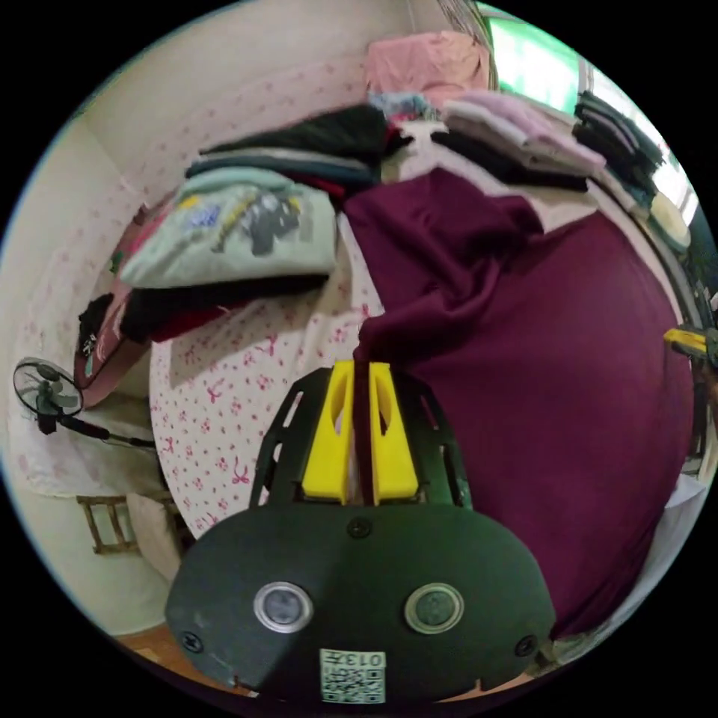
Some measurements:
Input: What distance separates the point at (491,271) from the camera? Answer in cm.
Output: about 17.7 cm
Input: What is the distance between the camera and the point at (324,218)? Answer in cm.
Output: about 19.1 cm
Input: Who's farther from the camera here, the point at (280,222) or the point at (214,313)?
Output: the point at (214,313)
Input: distance camera the point at (312,342)
Answer in cm.
Output: about 22.3 cm
Input: How far does the point at (244,336) lie from the point of view of this shot? Answer in cm.
Output: about 24.4 cm
Input: Distance from the point at (280,222) to the point at (312,342)? Answer in cm.
Output: about 13.3 cm
Input: Camera distance of the point at (298,235)? Answer in cm.
Output: about 18.2 cm
